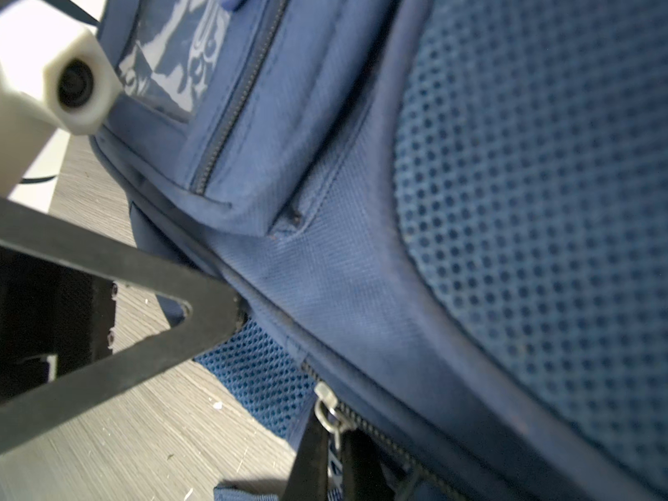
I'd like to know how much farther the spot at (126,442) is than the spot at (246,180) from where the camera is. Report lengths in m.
About 0.149 m

